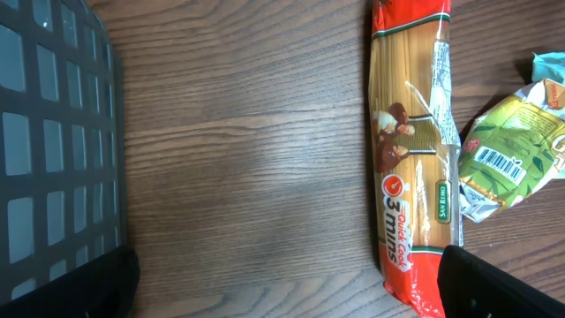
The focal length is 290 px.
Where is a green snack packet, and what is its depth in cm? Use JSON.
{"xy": [513, 153], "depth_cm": 23.7}
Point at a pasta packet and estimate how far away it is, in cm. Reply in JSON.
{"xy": [417, 144], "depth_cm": 22.2}
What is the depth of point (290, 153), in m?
0.27
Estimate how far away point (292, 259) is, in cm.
27.0
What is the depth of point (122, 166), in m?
0.25
